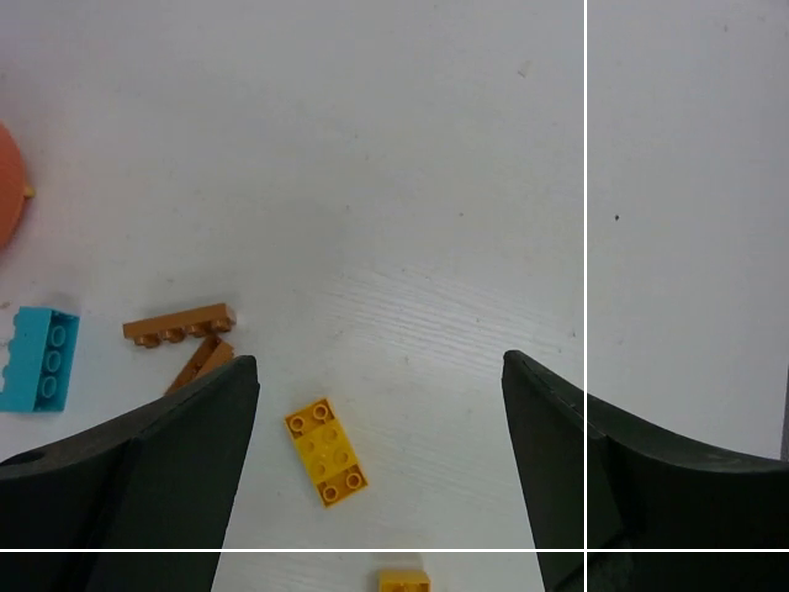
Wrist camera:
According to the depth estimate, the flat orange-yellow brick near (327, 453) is 0.308m from the camera.
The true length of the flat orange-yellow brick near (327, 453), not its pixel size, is 0.061m.
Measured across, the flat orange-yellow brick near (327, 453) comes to 0.032m.
